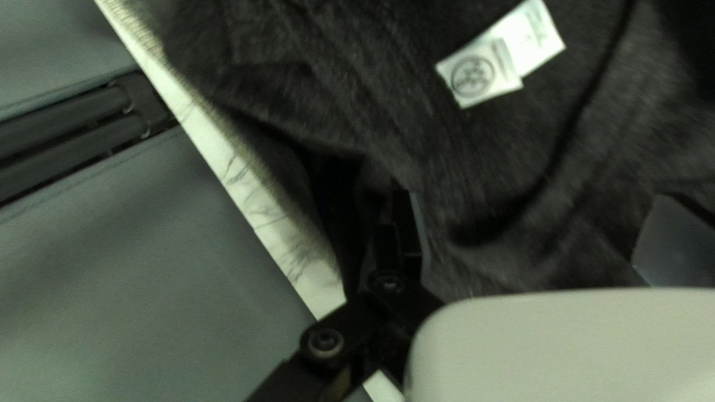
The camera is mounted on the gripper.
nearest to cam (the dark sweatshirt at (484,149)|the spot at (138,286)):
The dark sweatshirt at (484,149).
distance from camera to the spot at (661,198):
0.14 m.
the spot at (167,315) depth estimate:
0.31 m.
